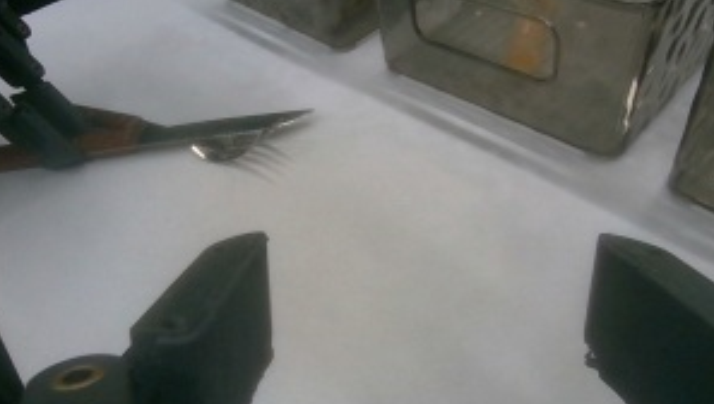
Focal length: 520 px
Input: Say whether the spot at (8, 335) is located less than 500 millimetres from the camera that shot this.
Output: Yes
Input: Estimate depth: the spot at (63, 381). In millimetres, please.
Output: 63 millimetres
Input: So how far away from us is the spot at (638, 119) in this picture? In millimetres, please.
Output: 232 millimetres
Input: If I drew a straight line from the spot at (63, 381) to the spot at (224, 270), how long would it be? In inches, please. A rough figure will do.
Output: 1 inch
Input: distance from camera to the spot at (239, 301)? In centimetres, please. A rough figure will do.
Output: 8 centimetres
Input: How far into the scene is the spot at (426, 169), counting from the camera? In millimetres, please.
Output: 260 millimetres
